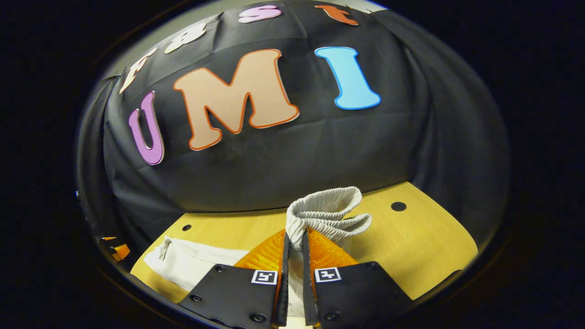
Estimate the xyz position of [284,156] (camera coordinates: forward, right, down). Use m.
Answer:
(0.396, -0.022, -0.037)

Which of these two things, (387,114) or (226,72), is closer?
(226,72)

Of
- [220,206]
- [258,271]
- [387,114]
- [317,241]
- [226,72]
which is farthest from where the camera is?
[220,206]

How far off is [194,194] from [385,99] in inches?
29.36

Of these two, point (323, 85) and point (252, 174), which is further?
point (252, 174)

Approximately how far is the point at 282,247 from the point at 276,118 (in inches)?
13.17

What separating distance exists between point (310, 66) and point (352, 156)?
0.310 meters

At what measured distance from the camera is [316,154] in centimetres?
39.4

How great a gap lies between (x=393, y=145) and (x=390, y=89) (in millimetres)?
213

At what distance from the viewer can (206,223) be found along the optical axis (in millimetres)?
436

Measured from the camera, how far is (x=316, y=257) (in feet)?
0.265

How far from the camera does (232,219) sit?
0.461 meters

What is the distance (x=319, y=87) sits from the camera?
32.2 cm

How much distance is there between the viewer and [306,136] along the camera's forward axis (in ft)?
1.226

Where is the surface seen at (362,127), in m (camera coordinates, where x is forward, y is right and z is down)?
(0.367, 0.195, -0.129)

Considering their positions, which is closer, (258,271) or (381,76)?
(258,271)

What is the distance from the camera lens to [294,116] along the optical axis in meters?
0.352

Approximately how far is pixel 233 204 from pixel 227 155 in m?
0.203

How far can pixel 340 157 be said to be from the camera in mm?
401

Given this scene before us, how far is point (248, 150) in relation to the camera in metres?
0.387

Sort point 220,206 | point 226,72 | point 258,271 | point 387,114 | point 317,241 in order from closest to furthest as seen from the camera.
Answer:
point 258,271
point 317,241
point 226,72
point 387,114
point 220,206

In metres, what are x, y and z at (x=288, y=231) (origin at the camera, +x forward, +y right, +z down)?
(0.123, -0.004, 0.066)
